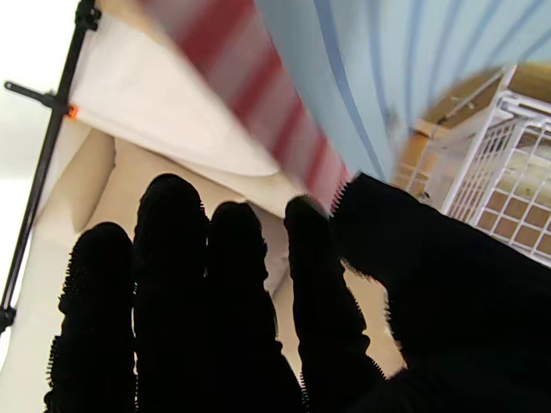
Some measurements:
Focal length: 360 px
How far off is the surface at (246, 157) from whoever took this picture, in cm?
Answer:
56.5
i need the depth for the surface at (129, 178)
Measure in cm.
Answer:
61.6
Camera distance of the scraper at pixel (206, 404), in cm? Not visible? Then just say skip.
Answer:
skip
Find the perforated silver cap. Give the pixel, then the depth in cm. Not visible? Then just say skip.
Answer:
skip
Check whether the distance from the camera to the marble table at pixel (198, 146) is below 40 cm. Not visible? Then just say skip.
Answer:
skip
